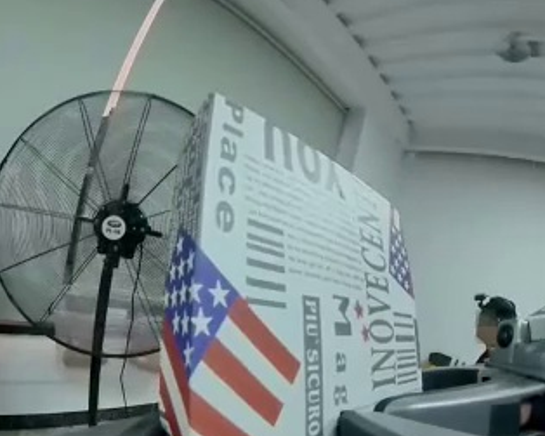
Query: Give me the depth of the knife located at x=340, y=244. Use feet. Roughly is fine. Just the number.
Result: Not found
Query: camera to the large standing fan located at x=101, y=223 distance pls
Use feet. Roughly is fine. Just the number.
Result: 2
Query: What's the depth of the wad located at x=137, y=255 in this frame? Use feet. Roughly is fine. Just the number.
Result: No wad in view
